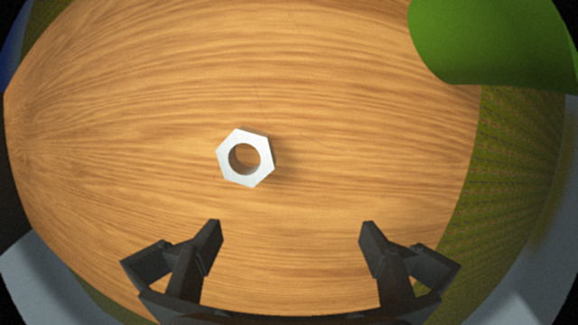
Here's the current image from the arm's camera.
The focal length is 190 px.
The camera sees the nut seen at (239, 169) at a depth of 12 centimetres.
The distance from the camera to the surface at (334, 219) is 14 centimetres.
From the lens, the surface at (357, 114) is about 12 centimetres away.
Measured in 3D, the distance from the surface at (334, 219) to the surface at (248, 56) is 13 centimetres.
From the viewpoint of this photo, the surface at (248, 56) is 11 centimetres away.
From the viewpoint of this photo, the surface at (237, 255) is 16 centimetres away.
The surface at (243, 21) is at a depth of 10 centimetres.
